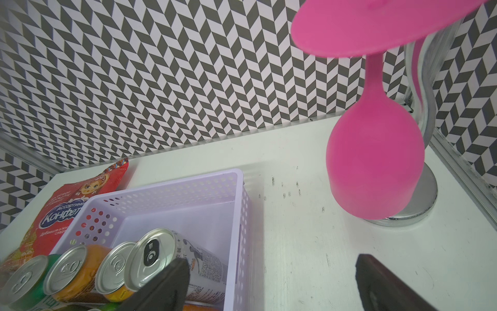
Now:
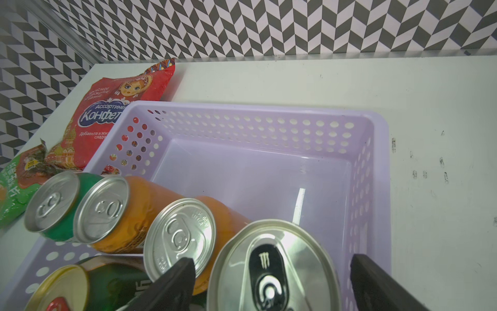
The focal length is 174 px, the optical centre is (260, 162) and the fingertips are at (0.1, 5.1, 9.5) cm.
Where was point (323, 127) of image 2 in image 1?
[219, 182]
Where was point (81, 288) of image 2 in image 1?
out of view
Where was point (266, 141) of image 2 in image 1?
[193, 200]
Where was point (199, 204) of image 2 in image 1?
[132, 243]
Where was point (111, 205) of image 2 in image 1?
[73, 264]
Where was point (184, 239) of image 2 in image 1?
[121, 264]
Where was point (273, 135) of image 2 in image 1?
[195, 195]
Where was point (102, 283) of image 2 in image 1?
out of view
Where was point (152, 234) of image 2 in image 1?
[101, 269]
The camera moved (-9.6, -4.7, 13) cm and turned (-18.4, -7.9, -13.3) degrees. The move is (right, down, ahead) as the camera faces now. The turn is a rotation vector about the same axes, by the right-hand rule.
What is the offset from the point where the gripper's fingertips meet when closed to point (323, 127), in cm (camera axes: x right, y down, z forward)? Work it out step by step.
Match in image 1: (219, 182)
Lens distortion: small
With the camera's turn undone = (219, 182) rotated by (18.4, 7.9, 13.3) degrees = (246, 119)
Disparity in x = 246 - 323 = -77 px
Pixels from centre = 246 - 260 = -14 px
Depth = (focal length * move right - pixels from centre * move ahead) / disparity = (174 * (-9.6) - (-14) * 13) / (-77) = (-1670.4 - (-182)) / (-77) = -1488.4 / (-77) = 19.3 cm
Right of the camera ≈ 7.0 cm
Down from the camera ≈ -3.6 cm
Offset = (right, down, depth) - fingertips = (7.0, -3.6, 19.3) - (0.1, 5.1, 9.5) = (6.9, -8.7, 9.8) cm
Between the fingers? no
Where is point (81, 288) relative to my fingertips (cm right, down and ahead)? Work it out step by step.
Match in image 1: out of view, so can't triangulate
Depth by eye ≈ 12.5 cm
Right of the camera ≈ -13.0 cm
Down from the camera ≈ 8.4 cm
Offset = (right, down, depth) - fingertips = (-13.0, 8.4, 12.5) - (0.1, 5.1, 9.5) = (-13.1, 3.3, 3.0) cm
Between the fingers? no
